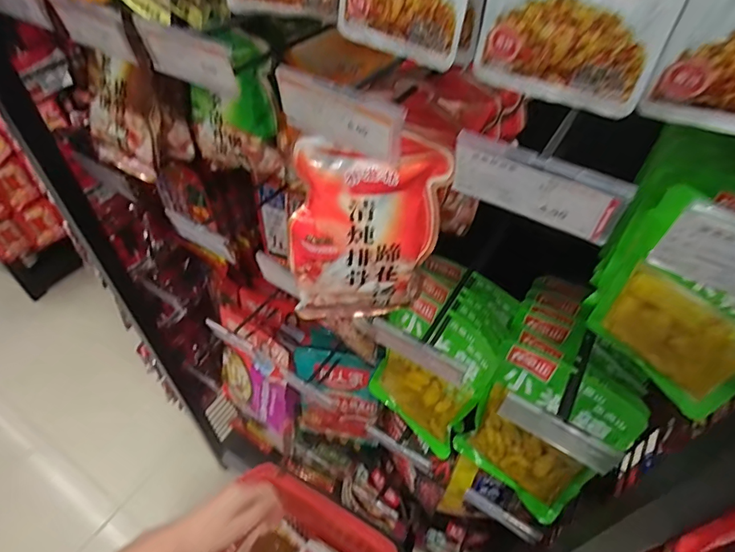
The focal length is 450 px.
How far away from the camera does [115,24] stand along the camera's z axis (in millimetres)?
402

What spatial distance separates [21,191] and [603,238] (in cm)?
194.2

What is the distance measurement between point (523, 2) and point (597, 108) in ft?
0.28

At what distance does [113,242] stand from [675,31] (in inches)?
32.03

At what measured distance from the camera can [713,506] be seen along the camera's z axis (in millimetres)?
282

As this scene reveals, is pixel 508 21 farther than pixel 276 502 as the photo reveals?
No

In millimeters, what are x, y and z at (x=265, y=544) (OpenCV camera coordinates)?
(-276, 723, 1211)

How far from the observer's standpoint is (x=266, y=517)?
55.1cm

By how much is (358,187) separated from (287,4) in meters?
0.18

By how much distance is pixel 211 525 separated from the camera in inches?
19.65

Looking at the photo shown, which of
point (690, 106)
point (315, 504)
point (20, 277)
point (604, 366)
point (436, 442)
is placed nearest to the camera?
point (690, 106)

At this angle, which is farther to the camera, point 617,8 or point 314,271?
point 314,271

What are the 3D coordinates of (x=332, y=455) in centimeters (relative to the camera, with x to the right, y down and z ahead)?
(-8.4, 42.8, 107.1)

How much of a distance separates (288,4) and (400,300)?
0.30 meters

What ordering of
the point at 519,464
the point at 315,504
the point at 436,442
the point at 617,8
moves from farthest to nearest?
the point at 315,504 > the point at 436,442 > the point at 519,464 > the point at 617,8

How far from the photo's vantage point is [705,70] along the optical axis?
269 mm

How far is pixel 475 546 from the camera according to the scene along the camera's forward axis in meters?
0.89

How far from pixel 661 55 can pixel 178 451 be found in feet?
5.28

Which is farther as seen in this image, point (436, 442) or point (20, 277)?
point (20, 277)

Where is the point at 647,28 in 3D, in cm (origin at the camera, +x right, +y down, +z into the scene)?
(16.4, -14.5, 26.4)

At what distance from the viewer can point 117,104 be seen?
0.59m

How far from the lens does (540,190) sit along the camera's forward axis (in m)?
0.26

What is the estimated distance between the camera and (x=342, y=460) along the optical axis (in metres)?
1.07
